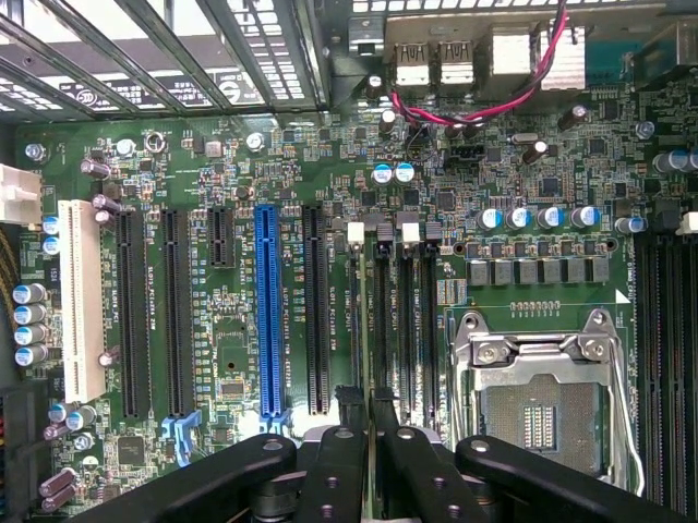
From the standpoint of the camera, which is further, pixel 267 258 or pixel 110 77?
pixel 267 258

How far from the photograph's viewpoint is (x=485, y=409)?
18.7 centimetres

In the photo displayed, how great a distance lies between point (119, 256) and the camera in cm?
19.1

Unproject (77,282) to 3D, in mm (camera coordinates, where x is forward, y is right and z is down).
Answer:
(181, -115, 7)

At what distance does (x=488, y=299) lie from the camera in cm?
18.9

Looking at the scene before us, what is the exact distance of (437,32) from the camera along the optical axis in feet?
0.53

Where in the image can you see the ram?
(358,317)

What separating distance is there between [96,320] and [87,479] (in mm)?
74

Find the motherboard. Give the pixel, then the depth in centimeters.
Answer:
[219, 359], 19.2 centimeters

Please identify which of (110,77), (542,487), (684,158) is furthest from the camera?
(684,158)

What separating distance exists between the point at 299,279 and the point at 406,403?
0.07m

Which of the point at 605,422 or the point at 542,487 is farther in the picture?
the point at 605,422

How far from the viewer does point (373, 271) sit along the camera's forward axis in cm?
18.9

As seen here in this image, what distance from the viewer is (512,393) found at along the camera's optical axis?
18.7 cm

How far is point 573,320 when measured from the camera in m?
0.19

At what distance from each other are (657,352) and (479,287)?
8.3 cm

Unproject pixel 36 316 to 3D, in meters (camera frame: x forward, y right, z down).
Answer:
(0.189, -0.139, 0.022)

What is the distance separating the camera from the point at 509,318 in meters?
0.19

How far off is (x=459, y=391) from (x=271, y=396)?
8.2 cm
